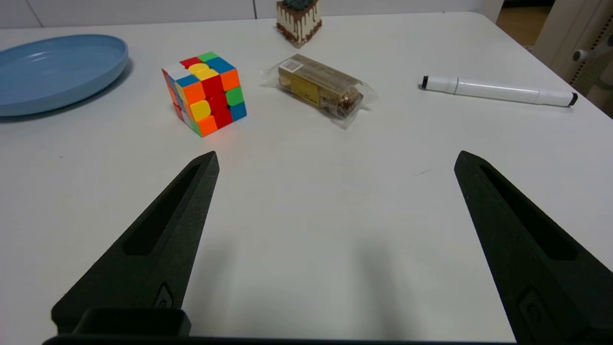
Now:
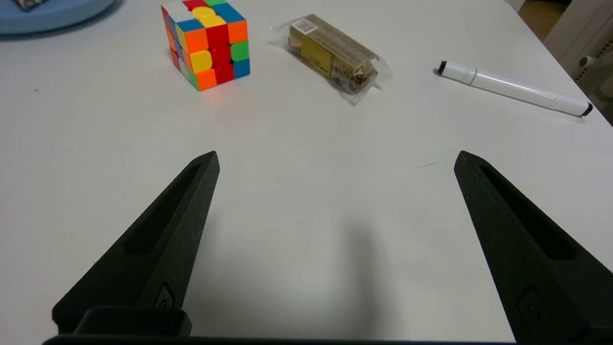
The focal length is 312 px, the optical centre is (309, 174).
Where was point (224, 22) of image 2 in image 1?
[217, 73]
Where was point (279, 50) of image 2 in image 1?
[272, 90]
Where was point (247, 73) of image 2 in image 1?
[244, 114]
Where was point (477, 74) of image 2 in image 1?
[459, 82]
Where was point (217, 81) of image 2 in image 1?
[217, 126]
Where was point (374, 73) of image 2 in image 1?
[360, 96]
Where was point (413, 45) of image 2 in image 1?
[396, 66]
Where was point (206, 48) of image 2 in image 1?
[203, 98]
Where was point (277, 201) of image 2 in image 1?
[280, 226]
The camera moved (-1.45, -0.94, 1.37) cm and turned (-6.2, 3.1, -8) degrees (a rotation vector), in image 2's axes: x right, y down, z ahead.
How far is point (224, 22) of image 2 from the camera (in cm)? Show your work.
In image 1: (217, 73)
Lens distortion: small
With the camera's turn undone = (217, 73) rotated by (6.2, -3.1, 8) degrees = (212, 18)
Disparity in x = 212 - 224 = -12 px
Pixels from centre = 212 - 309 = -97 px
Depth = (focal length * move right - pixels from centre * move ahead) / disparity = (312 * (-1.45) - (-97) * 1.37) / (-12) = (-452.4 - (-132.89)) / (-12) = -319.51 / (-12) = 26.6 cm
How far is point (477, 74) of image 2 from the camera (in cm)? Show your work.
In image 1: (459, 82)
Lens distortion: small
With the camera's turn undone = (459, 82) rotated by (6.2, -3.1, 8) degrees = (457, 68)
Disparity in x = 457 - 477 = -20 px
Pixels from centre = 457 - 309 = 148 px
Depth = (focal length * move right - pixels from centre * move ahead) / disparity = (312 * (-1.45) - 148 * 1.37) / (-20) = (-452.4 - 202.76) / (-20) = -655.16 / (-20) = 32.8 cm
